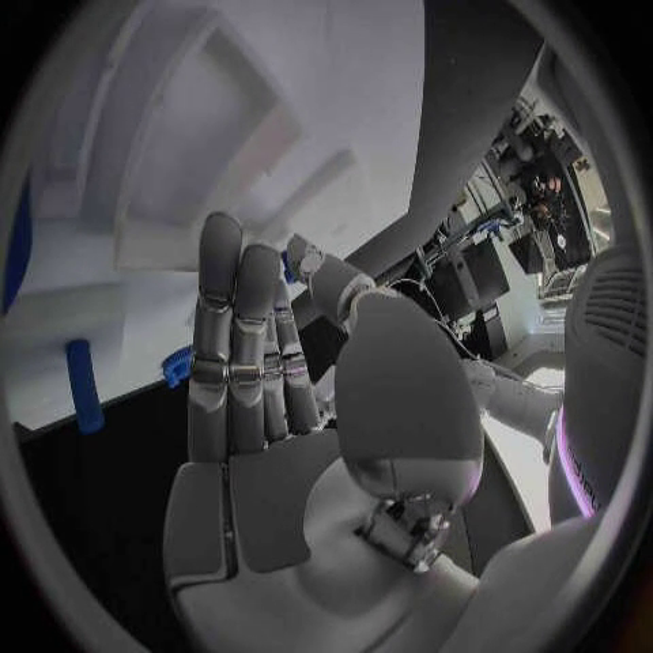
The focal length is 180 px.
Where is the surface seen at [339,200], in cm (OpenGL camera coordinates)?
(1.4, 7.1, -11.9)

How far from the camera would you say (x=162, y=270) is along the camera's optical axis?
0.257ft

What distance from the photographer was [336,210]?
127 mm

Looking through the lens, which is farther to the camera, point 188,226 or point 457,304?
point 457,304

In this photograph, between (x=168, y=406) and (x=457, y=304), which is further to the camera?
(x=457, y=304)

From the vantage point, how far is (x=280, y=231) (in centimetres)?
11.5

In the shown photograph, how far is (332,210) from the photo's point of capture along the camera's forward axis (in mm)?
125

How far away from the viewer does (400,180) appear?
0.429ft

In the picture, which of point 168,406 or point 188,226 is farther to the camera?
point 168,406

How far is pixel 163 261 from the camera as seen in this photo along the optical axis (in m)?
0.075

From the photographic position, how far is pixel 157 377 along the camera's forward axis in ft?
0.690

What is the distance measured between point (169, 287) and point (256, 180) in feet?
0.257

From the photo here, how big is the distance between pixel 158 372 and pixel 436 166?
1.293 feet

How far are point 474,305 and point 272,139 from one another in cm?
127.8

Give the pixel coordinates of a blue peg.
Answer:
(86, 387)

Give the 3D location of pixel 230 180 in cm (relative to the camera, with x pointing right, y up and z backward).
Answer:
(-3.8, 5.0, -6.4)

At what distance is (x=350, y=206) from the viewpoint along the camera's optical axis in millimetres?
132

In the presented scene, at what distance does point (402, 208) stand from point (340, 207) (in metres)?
0.109
